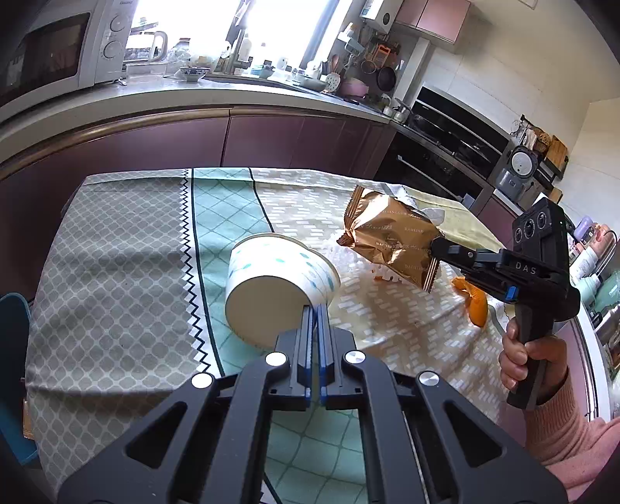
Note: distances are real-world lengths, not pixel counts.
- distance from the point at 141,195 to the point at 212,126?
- approx. 37.6 cm
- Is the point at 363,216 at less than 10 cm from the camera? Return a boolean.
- false
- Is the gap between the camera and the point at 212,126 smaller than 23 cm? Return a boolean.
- false
